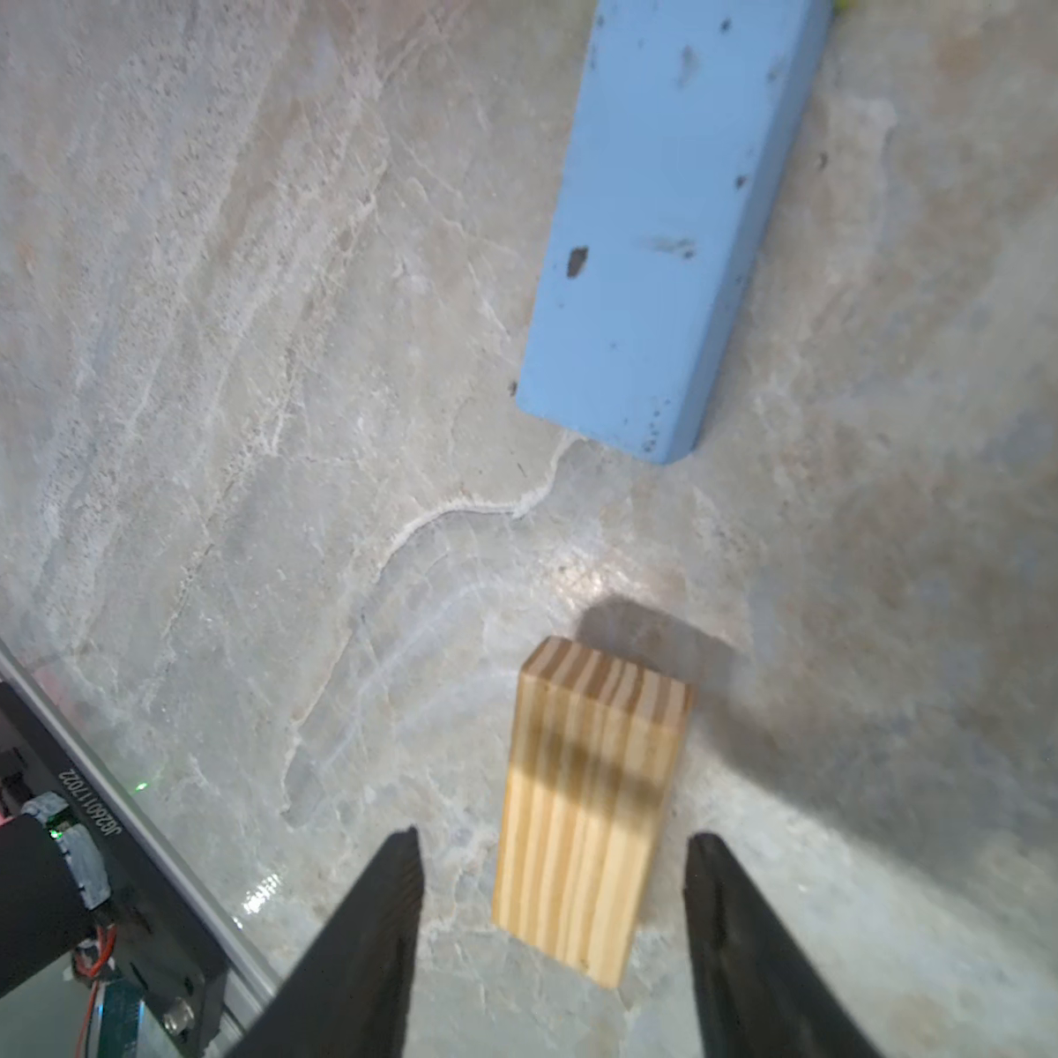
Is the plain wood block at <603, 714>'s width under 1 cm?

No.

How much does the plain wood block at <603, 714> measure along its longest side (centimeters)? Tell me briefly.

It's about 5.7 cm long.

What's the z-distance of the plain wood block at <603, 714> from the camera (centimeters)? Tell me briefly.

10.2 cm or so.

